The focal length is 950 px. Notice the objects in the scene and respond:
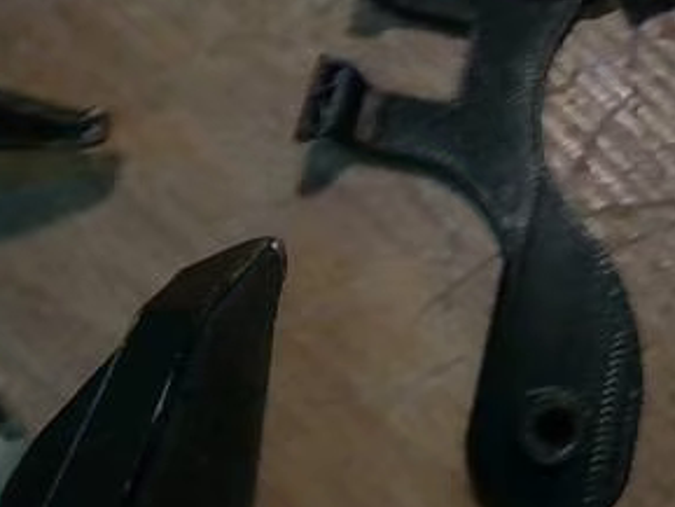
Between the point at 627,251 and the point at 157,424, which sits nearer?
the point at 157,424

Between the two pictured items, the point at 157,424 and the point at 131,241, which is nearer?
the point at 157,424

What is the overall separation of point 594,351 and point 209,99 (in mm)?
65

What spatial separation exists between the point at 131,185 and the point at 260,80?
2.3 cm

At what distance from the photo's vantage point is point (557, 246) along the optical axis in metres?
0.119

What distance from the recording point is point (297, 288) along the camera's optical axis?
127 millimetres

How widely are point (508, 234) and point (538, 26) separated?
30 mm

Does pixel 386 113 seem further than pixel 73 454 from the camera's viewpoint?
Yes

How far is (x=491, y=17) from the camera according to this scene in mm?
131

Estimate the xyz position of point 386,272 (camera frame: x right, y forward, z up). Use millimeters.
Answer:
(7, 125, -2)

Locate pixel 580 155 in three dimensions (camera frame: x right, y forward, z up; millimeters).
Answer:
(33, 125, 13)

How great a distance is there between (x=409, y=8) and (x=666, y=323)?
57 mm

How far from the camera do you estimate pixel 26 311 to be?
134mm

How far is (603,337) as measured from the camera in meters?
0.113

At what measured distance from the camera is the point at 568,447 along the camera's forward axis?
0.361 ft

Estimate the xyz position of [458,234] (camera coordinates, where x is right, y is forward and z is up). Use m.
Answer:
(0.016, 0.124, 0.002)

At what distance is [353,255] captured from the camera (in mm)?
127

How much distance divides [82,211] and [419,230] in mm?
47

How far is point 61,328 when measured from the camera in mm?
132

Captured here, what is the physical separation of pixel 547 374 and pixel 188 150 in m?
0.059

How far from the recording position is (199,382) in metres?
0.089
